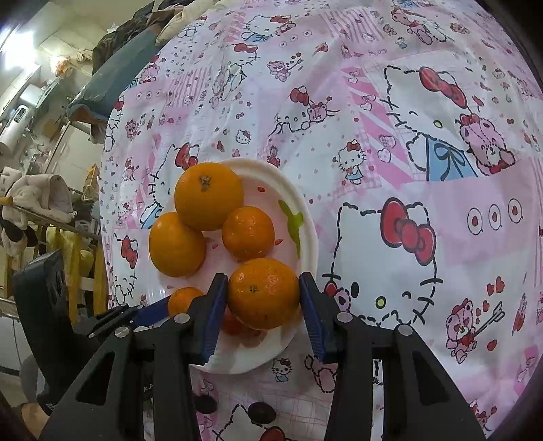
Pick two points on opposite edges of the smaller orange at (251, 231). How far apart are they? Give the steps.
Physical size ≈ 4.1 cm
Edge pixels: (222, 237), (273, 228)
Size in the image = sqrt((273 - 222)^2 + (237 - 228)^2) = 52 px
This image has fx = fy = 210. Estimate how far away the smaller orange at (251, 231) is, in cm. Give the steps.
Depth = focal length * physical size / size in the image = 210 * 4.1 / 52 = 16.6 cm
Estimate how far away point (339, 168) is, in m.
0.151
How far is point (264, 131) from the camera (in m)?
0.200
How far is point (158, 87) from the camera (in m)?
0.325
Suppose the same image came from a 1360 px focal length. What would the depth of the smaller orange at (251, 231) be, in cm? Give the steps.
Depth = focal length * physical size / size in the image = 1360 * 4.1 / 52 = 107.2 cm
